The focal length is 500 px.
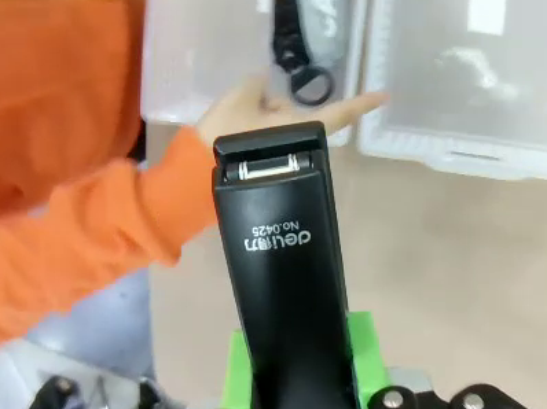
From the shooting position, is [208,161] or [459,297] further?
[459,297]

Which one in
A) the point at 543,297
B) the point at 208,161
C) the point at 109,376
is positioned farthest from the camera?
the point at 109,376

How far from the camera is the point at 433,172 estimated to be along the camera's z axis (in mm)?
498

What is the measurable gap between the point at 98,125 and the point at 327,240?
19.47 inches

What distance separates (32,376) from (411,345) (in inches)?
91.16

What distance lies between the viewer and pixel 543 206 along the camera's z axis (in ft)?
1.545

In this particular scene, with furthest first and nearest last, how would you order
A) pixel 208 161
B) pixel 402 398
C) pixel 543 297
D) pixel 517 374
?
pixel 517 374 → pixel 543 297 → pixel 208 161 → pixel 402 398

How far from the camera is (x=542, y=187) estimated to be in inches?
18.35

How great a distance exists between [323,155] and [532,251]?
1.505 ft

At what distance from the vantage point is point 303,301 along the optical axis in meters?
0.120

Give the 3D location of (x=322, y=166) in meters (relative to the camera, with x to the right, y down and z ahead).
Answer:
(0.011, -0.009, 0.117)

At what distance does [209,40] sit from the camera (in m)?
0.525

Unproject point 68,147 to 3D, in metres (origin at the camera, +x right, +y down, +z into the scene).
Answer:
(-0.227, -0.063, 0.519)

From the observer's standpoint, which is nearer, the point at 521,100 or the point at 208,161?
the point at 208,161

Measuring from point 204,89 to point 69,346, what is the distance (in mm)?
1918

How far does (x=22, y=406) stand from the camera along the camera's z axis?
2.388 metres

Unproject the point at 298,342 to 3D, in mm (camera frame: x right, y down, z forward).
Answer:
(6, 35, 123)

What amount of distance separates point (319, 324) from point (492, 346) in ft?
1.638

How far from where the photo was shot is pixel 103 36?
51.5 centimetres

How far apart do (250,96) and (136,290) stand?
1621 millimetres

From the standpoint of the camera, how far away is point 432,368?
565 mm

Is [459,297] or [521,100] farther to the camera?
[459,297]

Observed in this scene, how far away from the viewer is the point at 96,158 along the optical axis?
1.873ft
